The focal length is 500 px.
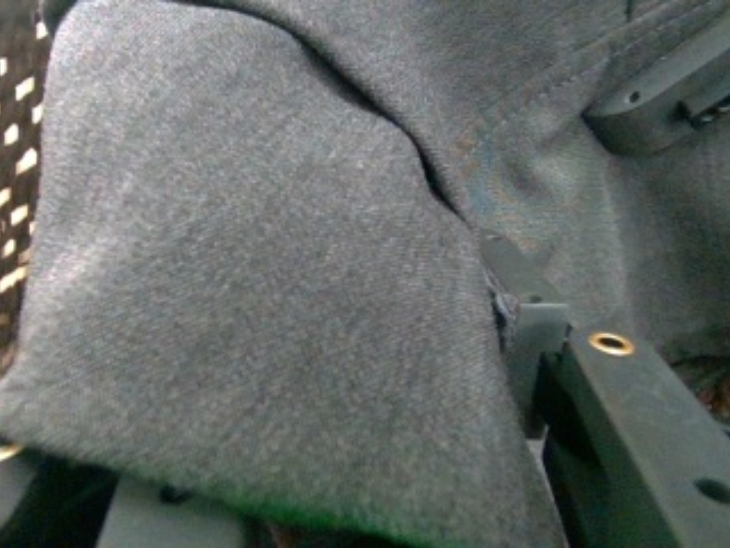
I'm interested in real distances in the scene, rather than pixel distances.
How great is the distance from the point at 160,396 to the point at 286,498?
17 millimetres

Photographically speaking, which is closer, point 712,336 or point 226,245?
point 226,245

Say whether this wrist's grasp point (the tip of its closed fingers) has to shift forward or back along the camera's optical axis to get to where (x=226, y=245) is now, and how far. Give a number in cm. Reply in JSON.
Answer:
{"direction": "back", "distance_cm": 5.1}

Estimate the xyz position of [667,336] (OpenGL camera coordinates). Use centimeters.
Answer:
(10.9, -2.3, -18.2)

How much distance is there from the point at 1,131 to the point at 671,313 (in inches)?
9.24

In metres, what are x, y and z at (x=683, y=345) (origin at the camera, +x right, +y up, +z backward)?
(0.116, -0.026, -0.183)

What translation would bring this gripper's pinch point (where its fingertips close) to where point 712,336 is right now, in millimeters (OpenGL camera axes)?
(119, -21, -69)

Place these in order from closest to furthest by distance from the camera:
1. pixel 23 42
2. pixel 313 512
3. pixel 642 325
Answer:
pixel 313 512, pixel 23 42, pixel 642 325

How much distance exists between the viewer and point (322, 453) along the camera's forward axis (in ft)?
0.17

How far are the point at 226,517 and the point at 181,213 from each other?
0.118 feet

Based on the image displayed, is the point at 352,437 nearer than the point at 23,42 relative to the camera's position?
Yes

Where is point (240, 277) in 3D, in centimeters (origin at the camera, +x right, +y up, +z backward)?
(-1.5, 0.0, -6.0)

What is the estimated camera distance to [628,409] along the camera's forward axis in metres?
0.06

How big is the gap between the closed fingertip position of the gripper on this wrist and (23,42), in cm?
13.4

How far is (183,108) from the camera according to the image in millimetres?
69

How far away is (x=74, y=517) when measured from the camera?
0.200 feet

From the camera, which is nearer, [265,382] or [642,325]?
[265,382]

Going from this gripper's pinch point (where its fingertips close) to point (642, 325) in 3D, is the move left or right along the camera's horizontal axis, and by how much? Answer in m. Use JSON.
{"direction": "right", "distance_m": 0.092}

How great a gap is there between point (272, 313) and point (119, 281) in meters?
0.02

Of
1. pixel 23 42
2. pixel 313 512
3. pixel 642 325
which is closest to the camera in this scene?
pixel 313 512

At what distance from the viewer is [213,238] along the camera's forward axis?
2.40 inches

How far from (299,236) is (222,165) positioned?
0.01 metres

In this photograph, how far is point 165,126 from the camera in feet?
0.22

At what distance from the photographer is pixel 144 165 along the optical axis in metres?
0.07

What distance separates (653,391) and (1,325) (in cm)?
22.7

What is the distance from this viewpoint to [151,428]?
0.05 m

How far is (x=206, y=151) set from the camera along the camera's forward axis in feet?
0.22
